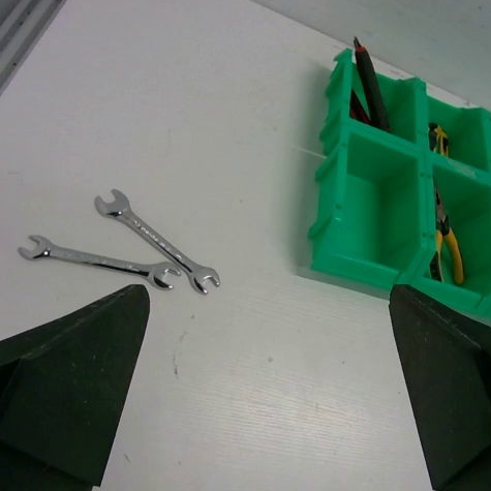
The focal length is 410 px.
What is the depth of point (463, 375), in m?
0.090
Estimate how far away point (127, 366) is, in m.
0.131
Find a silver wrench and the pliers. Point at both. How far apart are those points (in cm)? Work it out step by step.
Silver wrench: at (153, 273), depth: about 40.8 cm
Pliers: at (445, 233), depth: about 52.6 cm
Gap across the image: about 34.6 cm
Depth gap = 52.6 - 40.8 = 11.8 cm
Straight-line distance = sqrt(gap across the image^2 + depth gap^2) = sqrt(34.6^2 + 11.8^2) = 36.6 cm
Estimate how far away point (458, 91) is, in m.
0.732
